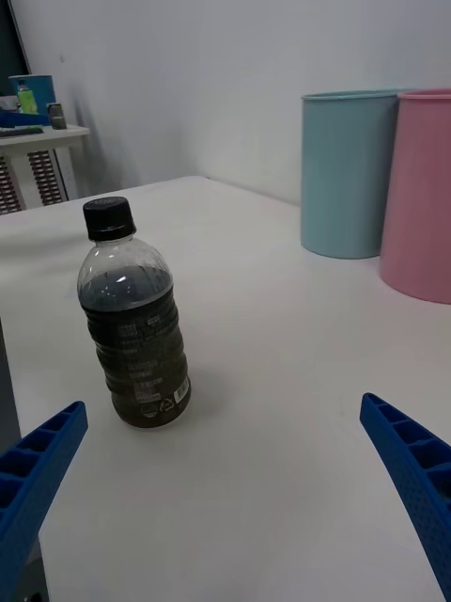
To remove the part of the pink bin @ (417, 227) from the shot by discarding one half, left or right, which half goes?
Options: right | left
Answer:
right
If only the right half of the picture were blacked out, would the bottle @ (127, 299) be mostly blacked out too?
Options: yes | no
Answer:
no
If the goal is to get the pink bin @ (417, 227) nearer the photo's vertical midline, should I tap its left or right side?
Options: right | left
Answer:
right
